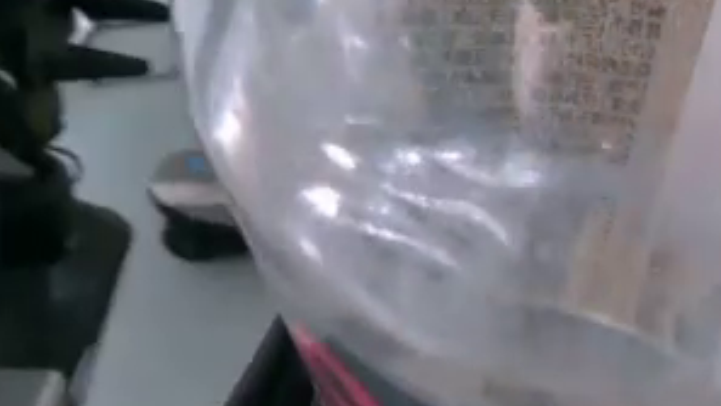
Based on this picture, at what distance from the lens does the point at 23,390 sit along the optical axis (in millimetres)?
610

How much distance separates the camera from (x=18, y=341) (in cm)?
65.0

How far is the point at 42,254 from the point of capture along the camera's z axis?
0.712 metres

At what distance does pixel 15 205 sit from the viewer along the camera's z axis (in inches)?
27.26

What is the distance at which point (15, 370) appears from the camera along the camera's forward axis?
0.625 m

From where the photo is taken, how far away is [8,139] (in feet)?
2.132

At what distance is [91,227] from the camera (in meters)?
0.745
